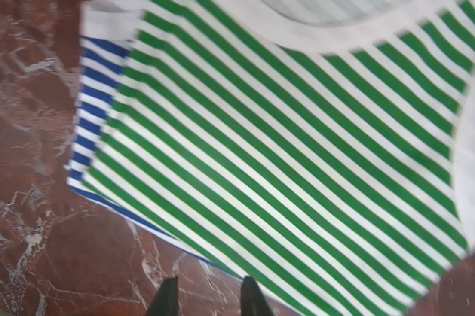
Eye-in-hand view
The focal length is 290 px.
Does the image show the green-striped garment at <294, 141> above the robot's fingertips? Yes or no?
yes
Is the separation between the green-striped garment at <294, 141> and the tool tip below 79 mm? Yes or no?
no
